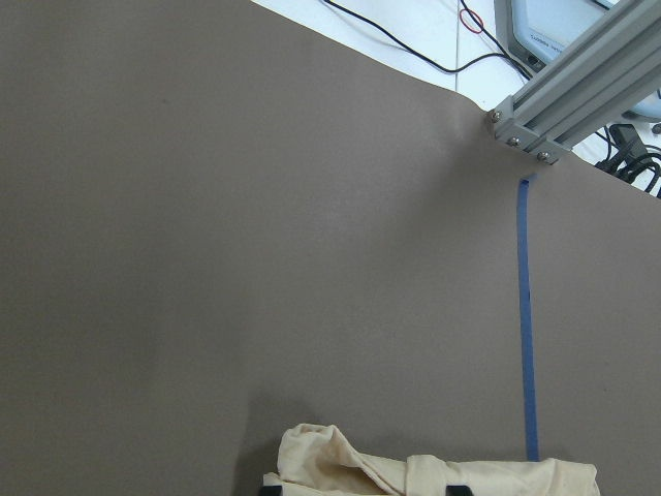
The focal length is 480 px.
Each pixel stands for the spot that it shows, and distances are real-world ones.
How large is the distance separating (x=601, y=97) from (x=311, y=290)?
25.7 centimetres

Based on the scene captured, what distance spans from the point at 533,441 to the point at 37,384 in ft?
0.933

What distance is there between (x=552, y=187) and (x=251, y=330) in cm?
29.9

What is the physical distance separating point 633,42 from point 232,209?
0.915ft

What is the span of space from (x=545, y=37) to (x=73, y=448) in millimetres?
735

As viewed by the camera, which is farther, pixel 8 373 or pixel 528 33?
pixel 528 33

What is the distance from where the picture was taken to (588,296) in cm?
38.4

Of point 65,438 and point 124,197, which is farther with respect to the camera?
point 124,197

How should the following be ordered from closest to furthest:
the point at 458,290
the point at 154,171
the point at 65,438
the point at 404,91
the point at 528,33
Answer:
the point at 65,438, the point at 154,171, the point at 458,290, the point at 404,91, the point at 528,33

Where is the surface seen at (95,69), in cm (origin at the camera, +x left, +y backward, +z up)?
(13.9, -28.2, 10.7)

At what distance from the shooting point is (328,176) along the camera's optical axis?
323 millimetres

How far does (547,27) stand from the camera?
2.267 ft

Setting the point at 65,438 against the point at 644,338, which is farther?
the point at 644,338

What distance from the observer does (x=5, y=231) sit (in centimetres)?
23.0

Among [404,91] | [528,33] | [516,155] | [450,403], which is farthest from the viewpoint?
[528,33]

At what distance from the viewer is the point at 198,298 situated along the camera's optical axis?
0.839ft

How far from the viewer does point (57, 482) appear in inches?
7.92

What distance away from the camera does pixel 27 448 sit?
201 mm

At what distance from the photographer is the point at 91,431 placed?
21.3cm

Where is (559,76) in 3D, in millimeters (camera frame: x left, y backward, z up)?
(-166, -348, 126)

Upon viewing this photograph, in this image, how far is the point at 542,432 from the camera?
1.030 ft

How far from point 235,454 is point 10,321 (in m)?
0.120

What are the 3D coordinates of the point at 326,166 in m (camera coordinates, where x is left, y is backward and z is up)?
(0.003, -0.325, 0.057)
